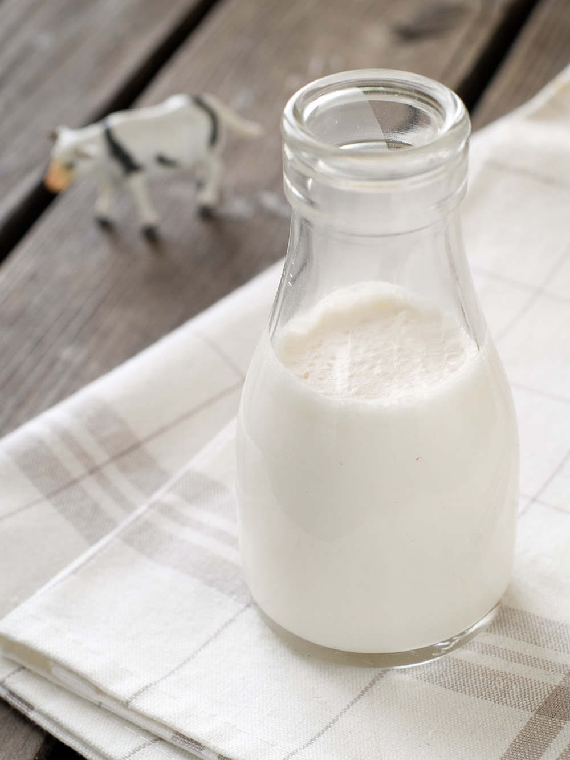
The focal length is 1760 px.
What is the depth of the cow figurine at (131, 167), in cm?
62.9
